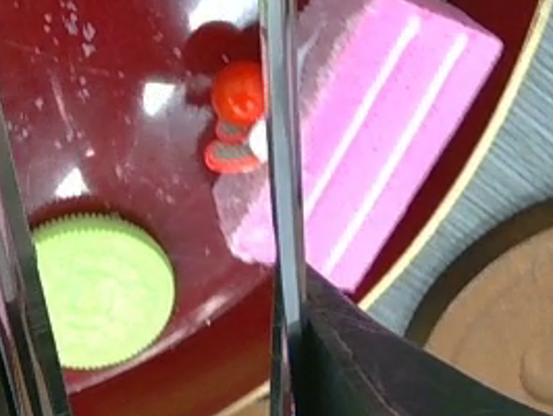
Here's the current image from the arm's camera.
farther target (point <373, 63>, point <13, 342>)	point <373, 63>
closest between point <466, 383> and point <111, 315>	point <466, 383>
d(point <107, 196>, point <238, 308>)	4.9 cm
